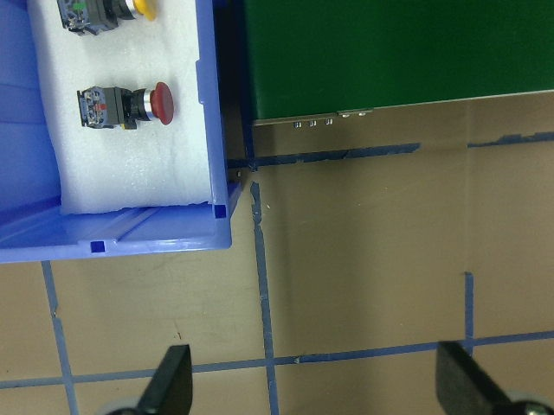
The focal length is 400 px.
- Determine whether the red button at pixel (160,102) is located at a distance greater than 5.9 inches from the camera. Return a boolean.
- true
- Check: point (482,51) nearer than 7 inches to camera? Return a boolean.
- false
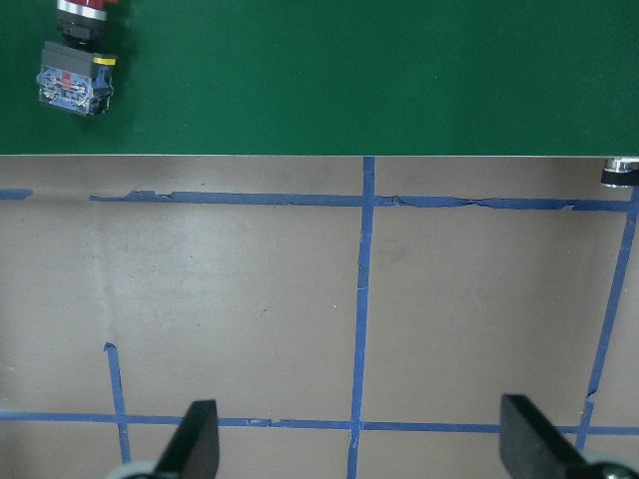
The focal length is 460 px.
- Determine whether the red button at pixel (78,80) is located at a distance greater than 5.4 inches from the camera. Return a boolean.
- true
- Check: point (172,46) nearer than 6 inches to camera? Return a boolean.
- false
